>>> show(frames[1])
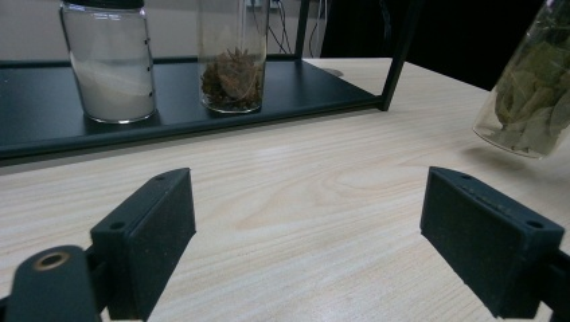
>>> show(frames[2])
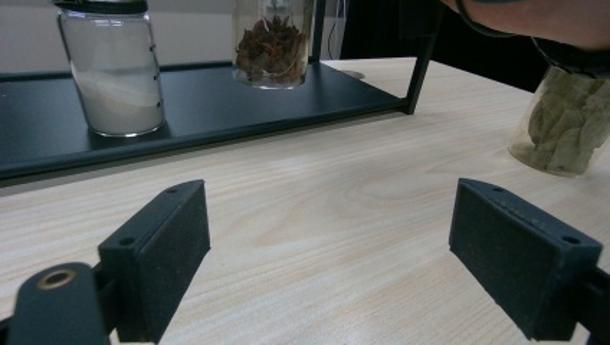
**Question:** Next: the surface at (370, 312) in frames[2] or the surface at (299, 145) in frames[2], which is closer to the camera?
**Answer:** The surface at (370, 312) in frames[2]

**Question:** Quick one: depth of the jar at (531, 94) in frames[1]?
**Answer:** 0.247 m

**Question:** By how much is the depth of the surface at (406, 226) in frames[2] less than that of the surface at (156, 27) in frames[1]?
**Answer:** 1.185 m

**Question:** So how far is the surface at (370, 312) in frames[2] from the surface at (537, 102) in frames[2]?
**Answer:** 0.247 m

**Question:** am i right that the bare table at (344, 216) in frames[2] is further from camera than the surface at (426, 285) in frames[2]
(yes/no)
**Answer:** Yes

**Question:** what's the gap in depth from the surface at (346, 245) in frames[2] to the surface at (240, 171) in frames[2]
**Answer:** 0.053 m

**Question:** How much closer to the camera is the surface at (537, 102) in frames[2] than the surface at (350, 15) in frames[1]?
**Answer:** 1.110 m

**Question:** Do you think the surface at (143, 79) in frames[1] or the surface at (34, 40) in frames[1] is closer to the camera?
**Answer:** The surface at (143, 79) in frames[1]

